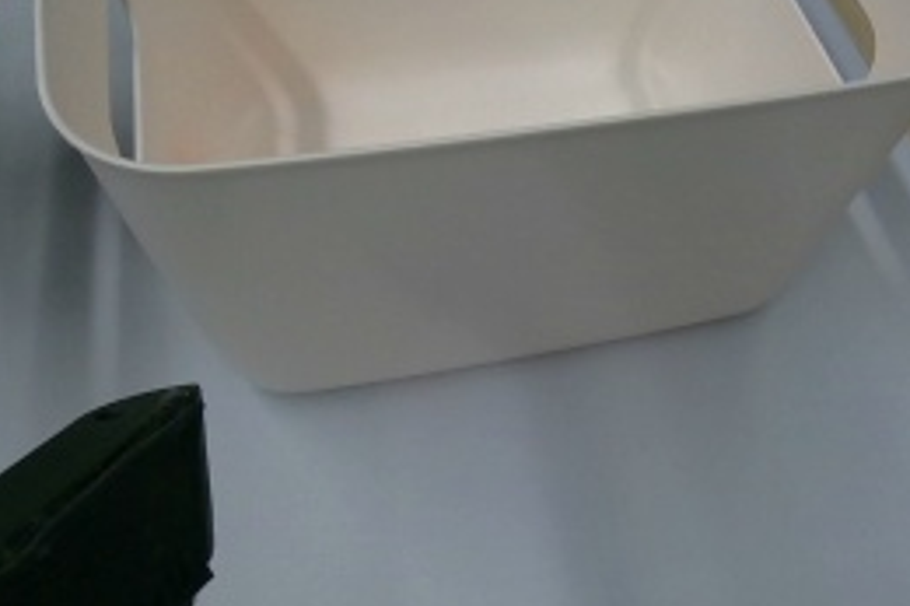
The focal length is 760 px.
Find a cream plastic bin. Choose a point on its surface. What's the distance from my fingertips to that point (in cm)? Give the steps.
Where the fingertips would meet: pixel (559, 398), depth ≈ 11.2 cm
Cream plastic bin: pixel (509, 145), depth ≈ 18.7 cm
Forward = object depth - fingertip depth = 18.7 - 11.2 = 7.5 cm
Right of the fingertips ≈ -0.6 cm
Down from the fingertips ≈ -5.8 cm
Total distance = √(forward² + right² + down²) = √(7.5² + (-0.6)² + (-5.8)²) = 9.5 cm
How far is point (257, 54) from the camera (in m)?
0.351
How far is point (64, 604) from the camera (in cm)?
6.3
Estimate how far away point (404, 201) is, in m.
0.200
